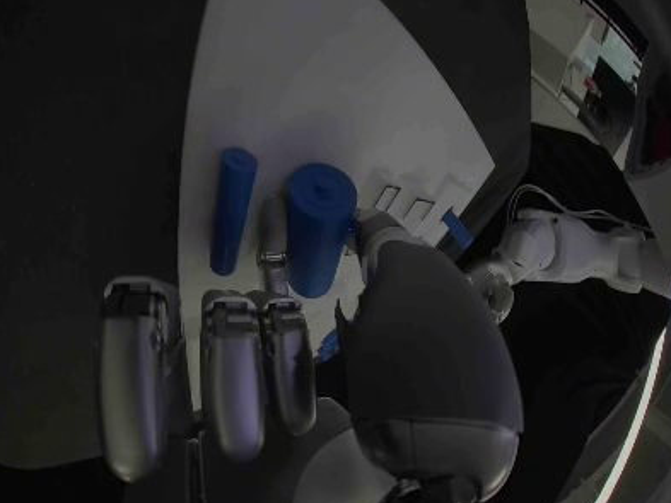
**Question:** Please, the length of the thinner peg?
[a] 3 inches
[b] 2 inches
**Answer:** b

